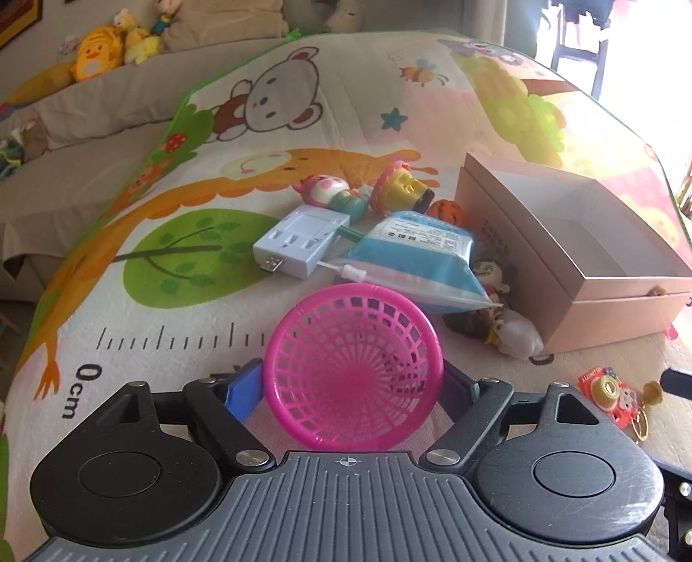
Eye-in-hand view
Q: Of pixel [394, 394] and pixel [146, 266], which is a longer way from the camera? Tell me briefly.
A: Looks like pixel [146, 266].
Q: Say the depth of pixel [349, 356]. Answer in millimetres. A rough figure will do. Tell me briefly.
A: Maybe 136 millimeters.
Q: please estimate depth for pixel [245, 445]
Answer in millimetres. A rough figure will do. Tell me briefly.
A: 66 millimeters or so.
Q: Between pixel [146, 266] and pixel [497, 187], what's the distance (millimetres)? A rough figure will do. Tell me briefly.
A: roughly 304 millimeters
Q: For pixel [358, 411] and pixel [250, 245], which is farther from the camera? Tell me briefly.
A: pixel [250, 245]
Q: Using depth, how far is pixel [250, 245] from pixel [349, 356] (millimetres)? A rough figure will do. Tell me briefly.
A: Looks like 170 millimeters.
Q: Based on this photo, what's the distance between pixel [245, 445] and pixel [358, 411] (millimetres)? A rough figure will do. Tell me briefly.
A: Roughly 69 millimeters in a straight line.
